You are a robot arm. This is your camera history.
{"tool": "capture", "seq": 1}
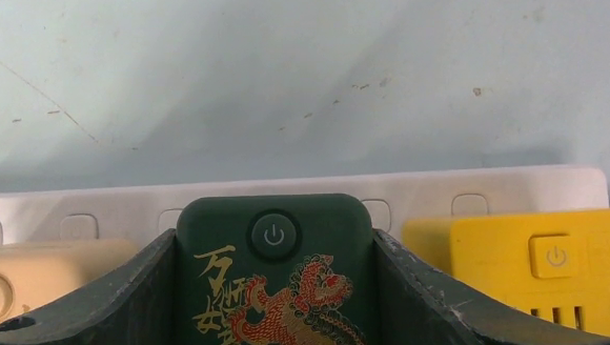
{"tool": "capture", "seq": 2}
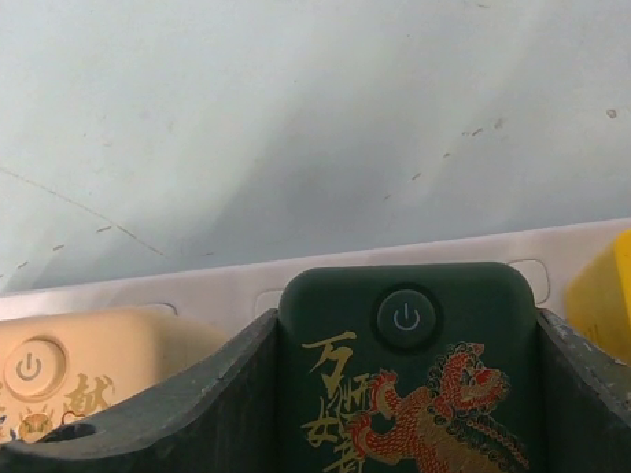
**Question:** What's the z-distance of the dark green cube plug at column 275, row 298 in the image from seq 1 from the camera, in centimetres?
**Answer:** roughly 11.9 cm

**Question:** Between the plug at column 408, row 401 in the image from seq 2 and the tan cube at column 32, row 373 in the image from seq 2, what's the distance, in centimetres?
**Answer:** roughly 8.7 cm

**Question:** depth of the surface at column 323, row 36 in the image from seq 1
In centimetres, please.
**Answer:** roughly 23.1 cm

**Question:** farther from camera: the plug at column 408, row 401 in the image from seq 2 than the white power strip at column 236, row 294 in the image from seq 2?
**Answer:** nope

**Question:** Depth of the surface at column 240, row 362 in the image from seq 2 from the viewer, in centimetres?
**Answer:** roughly 11.0 cm

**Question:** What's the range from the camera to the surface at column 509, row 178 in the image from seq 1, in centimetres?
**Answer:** roughly 19.9 cm

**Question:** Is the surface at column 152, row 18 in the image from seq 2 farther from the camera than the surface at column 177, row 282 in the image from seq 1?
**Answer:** yep

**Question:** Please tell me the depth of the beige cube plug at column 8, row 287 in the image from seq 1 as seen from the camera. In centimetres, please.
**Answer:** roughly 12.5 cm

